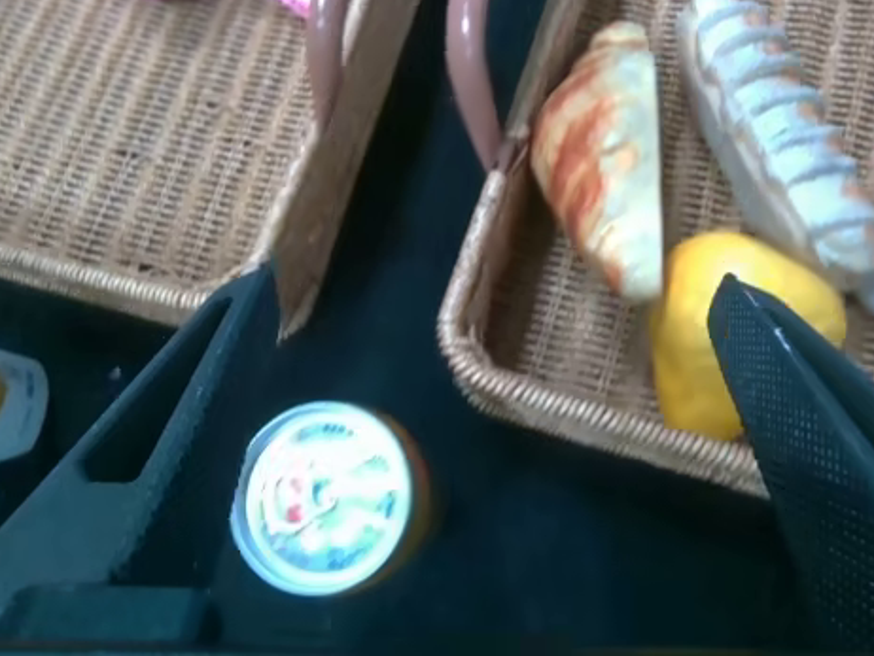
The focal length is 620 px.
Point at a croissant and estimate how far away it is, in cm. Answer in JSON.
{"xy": [608, 155], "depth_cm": 22.9}
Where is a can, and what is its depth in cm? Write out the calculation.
Location: (326, 501)
Edge pixels: (321, 403), (327, 596)
Size in pixels = √((327 - 321)² + (596 - 403)²) = 193 px
Actual size ≈ 6.0 cm
Depth = focal length · actual size / size in pixels = 620 · 6.0 / 193 = 19.3 cm
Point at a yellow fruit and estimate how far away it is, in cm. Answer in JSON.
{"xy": [691, 369], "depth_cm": 23.4}
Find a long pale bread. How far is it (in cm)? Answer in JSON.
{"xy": [778, 129], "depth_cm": 24.2}
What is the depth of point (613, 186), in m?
0.227
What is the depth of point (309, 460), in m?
0.203
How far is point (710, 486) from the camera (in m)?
0.269
